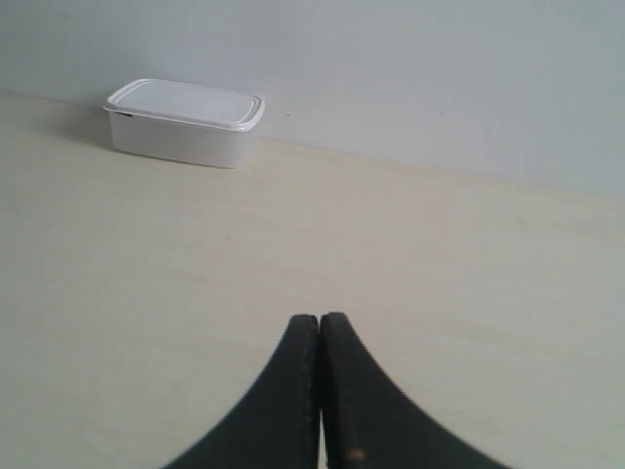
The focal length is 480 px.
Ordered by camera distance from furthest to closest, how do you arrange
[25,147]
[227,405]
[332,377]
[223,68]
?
[223,68] > [25,147] > [227,405] > [332,377]

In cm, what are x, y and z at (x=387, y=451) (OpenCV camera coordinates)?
(1.0, 3.1, 6.3)

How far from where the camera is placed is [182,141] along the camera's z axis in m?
0.594

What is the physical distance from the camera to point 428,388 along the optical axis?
0.351m

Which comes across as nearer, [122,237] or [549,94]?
[122,237]

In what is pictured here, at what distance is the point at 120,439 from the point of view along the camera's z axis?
29.0cm

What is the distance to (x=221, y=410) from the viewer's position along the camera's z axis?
31.5 centimetres

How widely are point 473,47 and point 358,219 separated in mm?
269

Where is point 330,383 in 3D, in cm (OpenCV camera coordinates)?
(0.4, 3.1, 9.0)

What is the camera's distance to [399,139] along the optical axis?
68.6 cm

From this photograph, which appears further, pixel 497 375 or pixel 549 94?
pixel 549 94

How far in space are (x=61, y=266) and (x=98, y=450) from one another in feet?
0.609

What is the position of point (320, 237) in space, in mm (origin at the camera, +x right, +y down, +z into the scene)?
(10, 23, 505)

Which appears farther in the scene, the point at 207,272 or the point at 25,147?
the point at 25,147

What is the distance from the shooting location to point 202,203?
1.752 feet

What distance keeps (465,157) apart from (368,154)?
0.448 ft

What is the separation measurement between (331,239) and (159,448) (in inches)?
10.55

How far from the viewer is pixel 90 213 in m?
0.488

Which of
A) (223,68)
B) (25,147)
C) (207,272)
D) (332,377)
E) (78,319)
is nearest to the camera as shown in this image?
(332,377)

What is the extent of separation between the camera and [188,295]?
404 millimetres

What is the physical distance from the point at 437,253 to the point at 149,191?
32.2 cm

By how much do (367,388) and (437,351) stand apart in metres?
0.326

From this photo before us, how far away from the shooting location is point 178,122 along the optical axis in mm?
579
